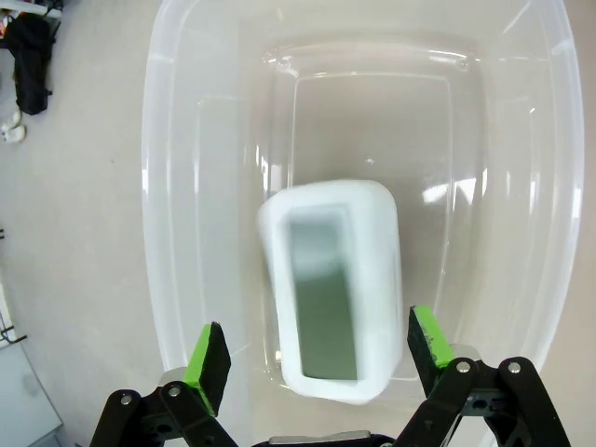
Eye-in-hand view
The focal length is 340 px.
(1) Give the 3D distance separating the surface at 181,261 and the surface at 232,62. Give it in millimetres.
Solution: about 136 millimetres
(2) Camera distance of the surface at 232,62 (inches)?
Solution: about 8 inches
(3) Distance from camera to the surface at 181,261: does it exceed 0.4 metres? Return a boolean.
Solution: false
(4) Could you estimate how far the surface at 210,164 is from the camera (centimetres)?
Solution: about 21 centimetres
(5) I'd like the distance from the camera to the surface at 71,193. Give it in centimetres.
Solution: about 39 centimetres
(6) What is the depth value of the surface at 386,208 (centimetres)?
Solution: about 18 centimetres
